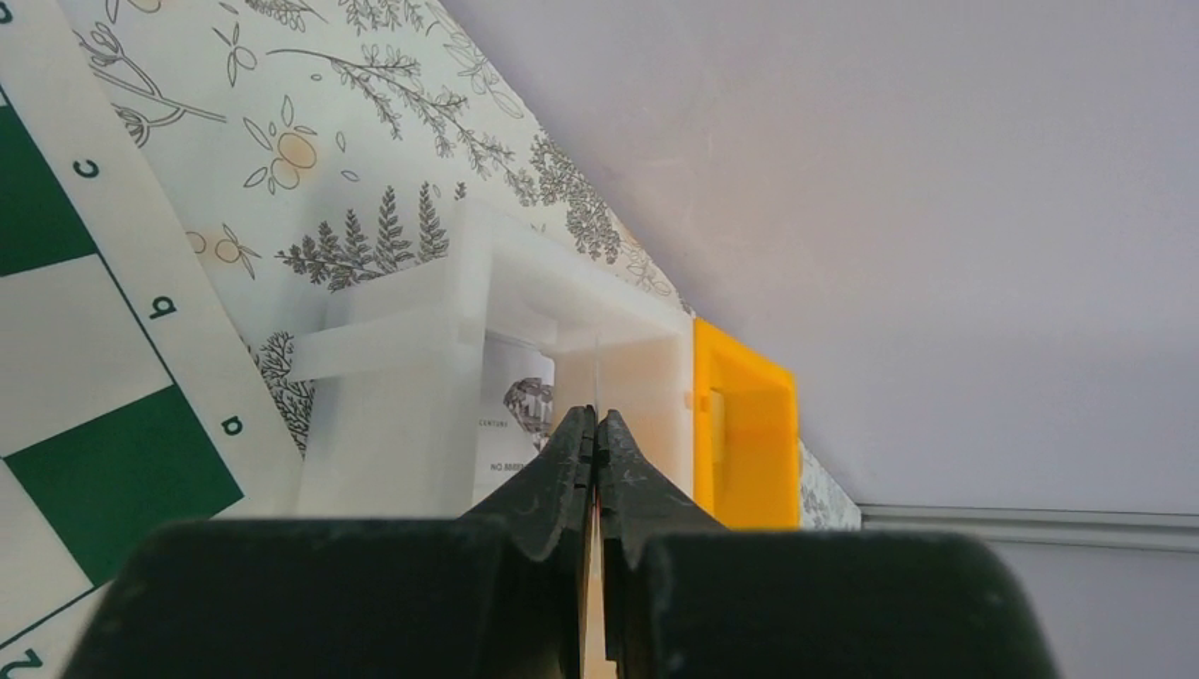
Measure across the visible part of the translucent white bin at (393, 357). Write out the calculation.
Real size ≈ 13.6 cm
Edges: (294, 357), (692, 357)
Size in the image = 692 − 294 = 398 px
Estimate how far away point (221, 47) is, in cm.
18.3
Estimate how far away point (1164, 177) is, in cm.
25.5
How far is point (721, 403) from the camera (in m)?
0.33
